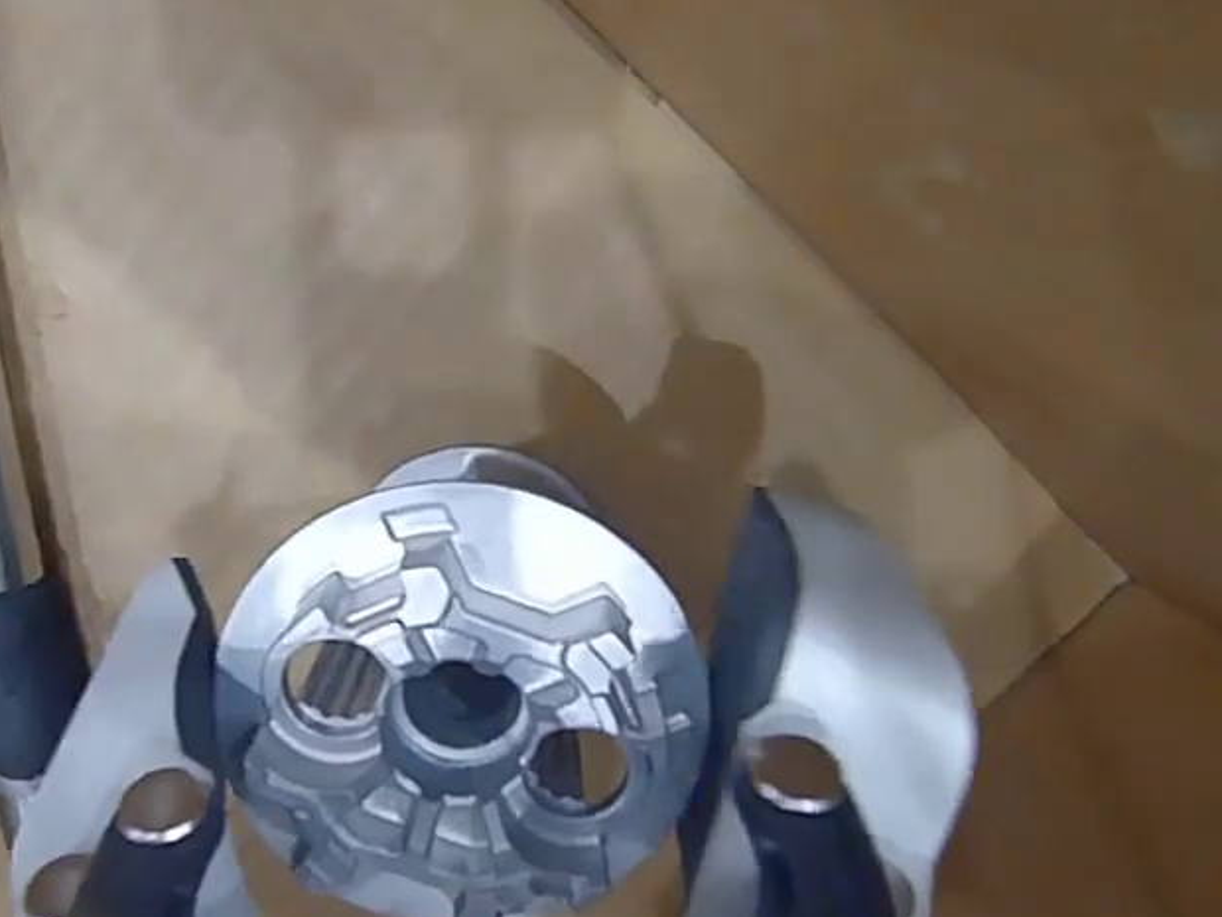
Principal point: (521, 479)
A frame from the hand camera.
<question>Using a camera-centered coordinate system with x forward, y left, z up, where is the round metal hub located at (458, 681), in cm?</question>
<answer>[11.4, 0.7, -2.0]</answer>
